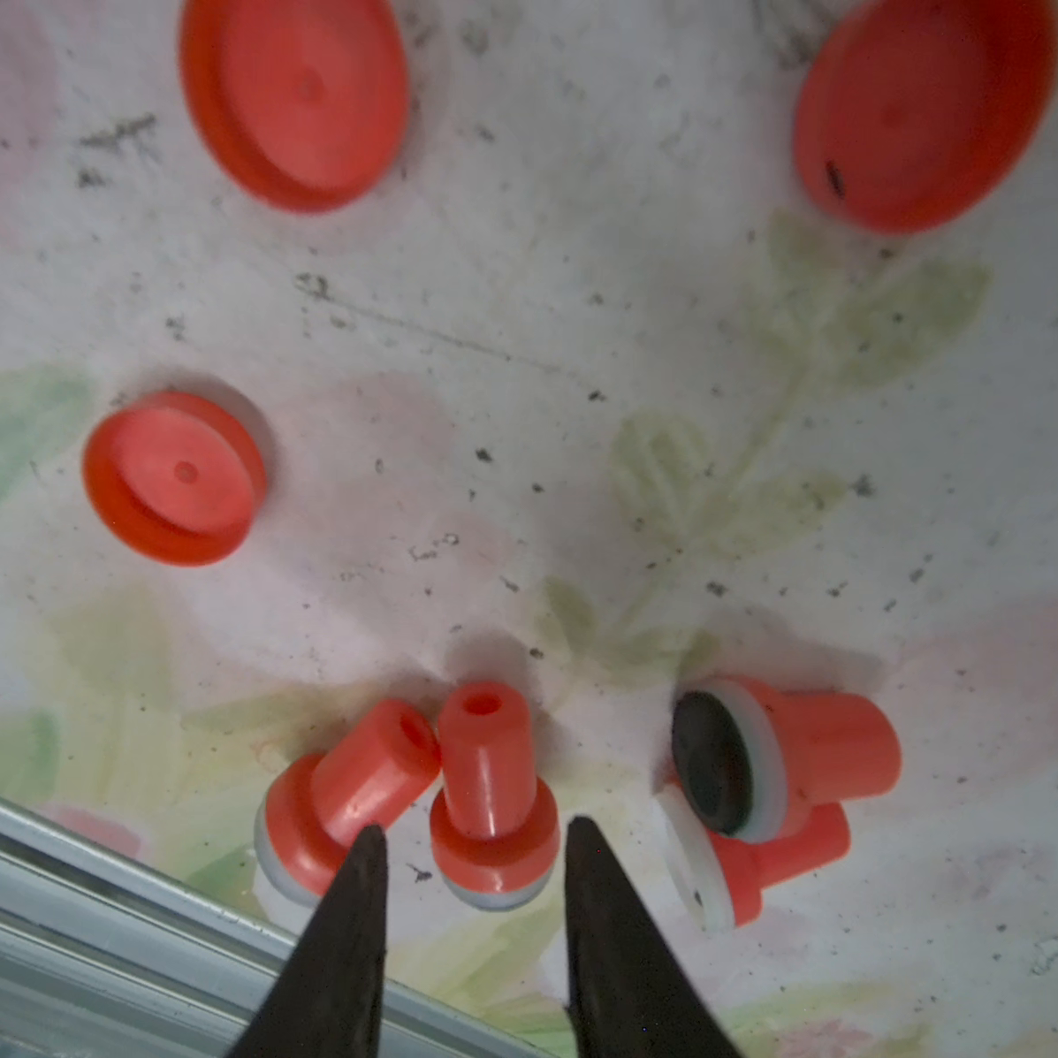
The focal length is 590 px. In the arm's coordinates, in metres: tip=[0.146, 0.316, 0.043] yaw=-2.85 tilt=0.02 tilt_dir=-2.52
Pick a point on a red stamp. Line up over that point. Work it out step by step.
Red stamp: at (486, 789)
Spot straight below the gripper: (471, 781)
Offset right in the image ≈ 0.003 m
Offset up in the image ≈ -0.001 m
Image right, in the arm's axes = (cos(yaw), sin(yaw)) = (cos(-2.85), sin(-2.85)) = (-0.958, -0.287)
Image up, in the arm's axes = (-sin(yaw), cos(yaw)) = (0.287, -0.958)
Move = offset right * image right + offset up * image up = 0.003 * (-0.958, -0.287) + (-0.001) * (0.287, -0.958) = (-0.003, 0.000) m
Target = tip + move = (0.146, 0.316) + (-0.003, 0.000) = (0.143, 0.316) m
Length of the move = sqrt((-0.003)^2 + 0.000^2) = 0.003 m
Lined up before moving (within 0.02 m)? 0.003 < 0.02, so yes
